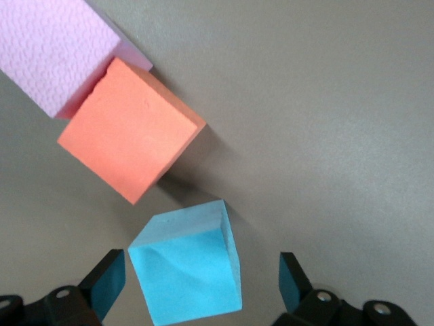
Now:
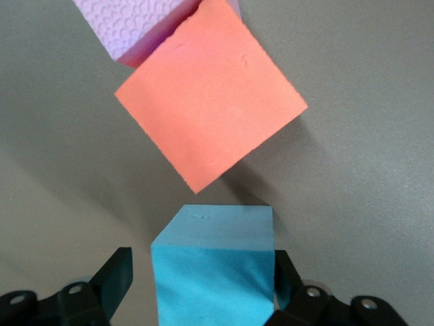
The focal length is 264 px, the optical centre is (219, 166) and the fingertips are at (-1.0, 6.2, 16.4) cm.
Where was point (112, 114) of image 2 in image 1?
[63, 155]
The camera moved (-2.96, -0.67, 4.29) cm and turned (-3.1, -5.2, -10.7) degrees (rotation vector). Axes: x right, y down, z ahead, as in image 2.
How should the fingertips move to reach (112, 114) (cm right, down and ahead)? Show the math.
Match in image 1: (63, 155)
Lens distortion: small, but there's too little parallax to triangulate reliably
Depth ≈ 18.3 cm
Right of the camera = (x − centre x) × depth ÷ focal length = (112 − 219) × 18.3 ÷ 264 = -7.4 cm
Down from the camera = (y − centre y) × depth ÷ focal length = (114 − 166) × 18.3 ÷ 264 = -3.6 cm
From the fingertips = (right, down, depth) − fingertips = (-7.4, -3.6, 18.3) − (-1.0, 6.2, 16.4) = (-6.4, -9.8, 1.9) cm
Between the fingers? no
